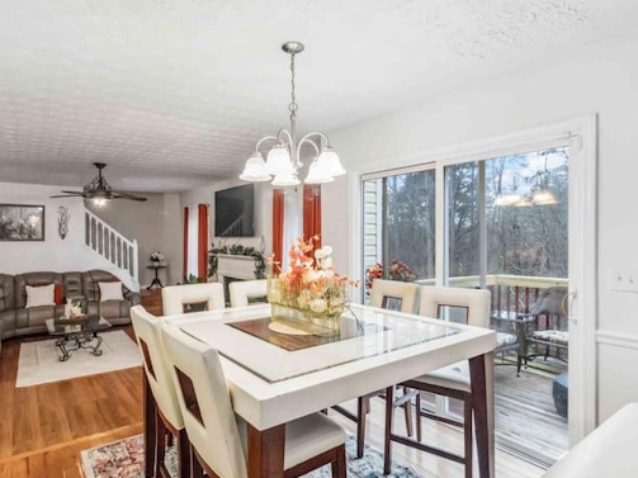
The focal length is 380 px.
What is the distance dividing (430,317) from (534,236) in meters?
0.85

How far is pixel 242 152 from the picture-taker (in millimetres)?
4648

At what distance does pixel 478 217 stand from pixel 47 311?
5910 mm

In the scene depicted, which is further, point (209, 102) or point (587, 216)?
point (209, 102)

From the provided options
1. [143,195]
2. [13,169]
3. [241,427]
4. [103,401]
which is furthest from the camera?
[143,195]

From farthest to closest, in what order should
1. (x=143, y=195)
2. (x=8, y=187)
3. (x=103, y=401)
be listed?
(x=143, y=195)
(x=8, y=187)
(x=103, y=401)

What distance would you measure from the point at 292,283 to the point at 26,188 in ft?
22.7

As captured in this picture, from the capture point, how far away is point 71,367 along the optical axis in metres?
4.07

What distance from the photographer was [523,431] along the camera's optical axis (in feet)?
8.57

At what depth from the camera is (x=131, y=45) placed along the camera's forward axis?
2.02 m

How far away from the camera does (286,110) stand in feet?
10.4

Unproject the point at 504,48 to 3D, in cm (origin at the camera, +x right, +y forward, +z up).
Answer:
(102, 224, 105)

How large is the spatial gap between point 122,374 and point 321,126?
3.29 meters

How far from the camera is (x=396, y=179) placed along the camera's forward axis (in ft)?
11.3

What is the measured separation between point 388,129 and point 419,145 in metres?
0.34

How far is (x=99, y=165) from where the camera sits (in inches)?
197

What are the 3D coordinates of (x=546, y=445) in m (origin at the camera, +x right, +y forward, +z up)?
(1.42, 2.49, -1.31)

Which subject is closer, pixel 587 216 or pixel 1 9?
pixel 1 9

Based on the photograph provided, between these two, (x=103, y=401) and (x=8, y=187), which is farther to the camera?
(x=8, y=187)

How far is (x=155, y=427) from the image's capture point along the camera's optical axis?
6.53 feet

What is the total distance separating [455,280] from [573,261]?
0.82 meters

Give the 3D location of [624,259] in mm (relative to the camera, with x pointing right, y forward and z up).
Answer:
(1591, 2130, -110)

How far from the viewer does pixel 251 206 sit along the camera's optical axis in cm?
584
